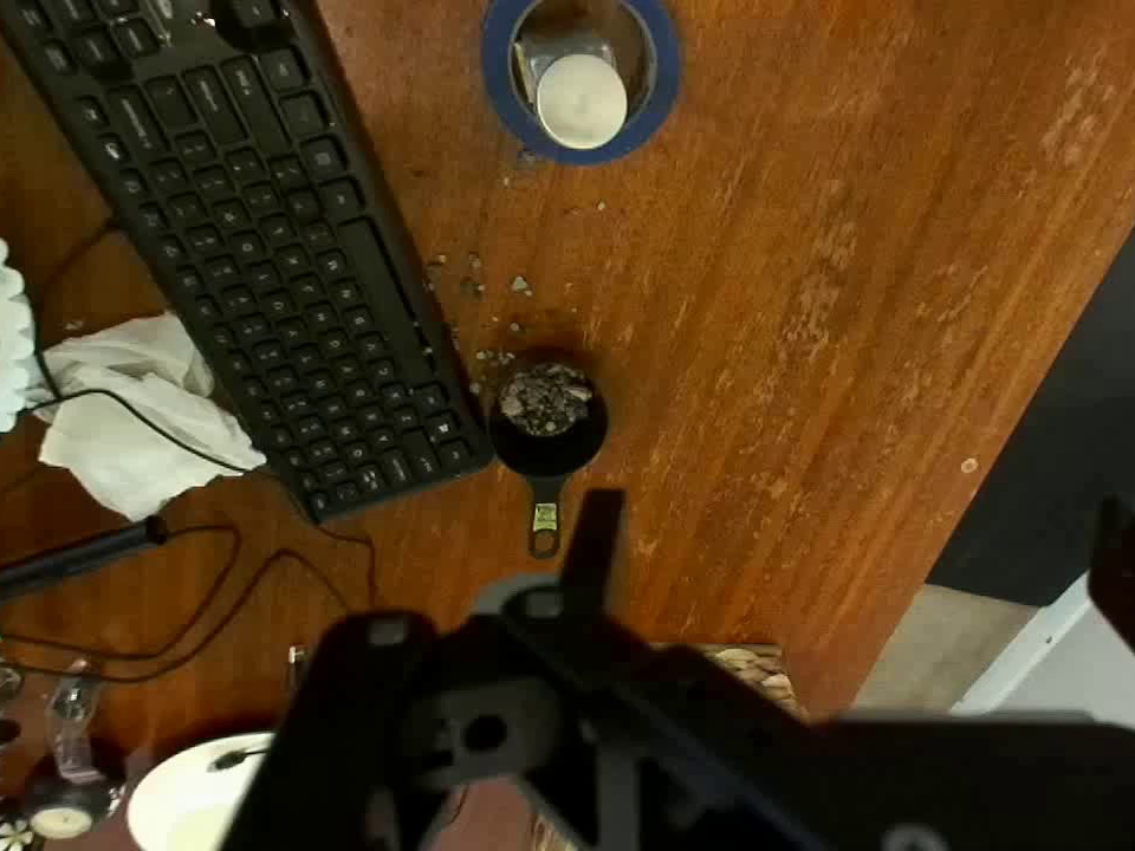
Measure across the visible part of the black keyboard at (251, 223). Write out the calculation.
Actual size ≈ 14.2 cm
Opposite edges: (158, 281), (370, 150)
Size in the image = √((370 - 158)² + (281 - 150)²) = 249 px
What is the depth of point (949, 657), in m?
2.20
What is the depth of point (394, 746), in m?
0.09
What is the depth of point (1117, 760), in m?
0.09
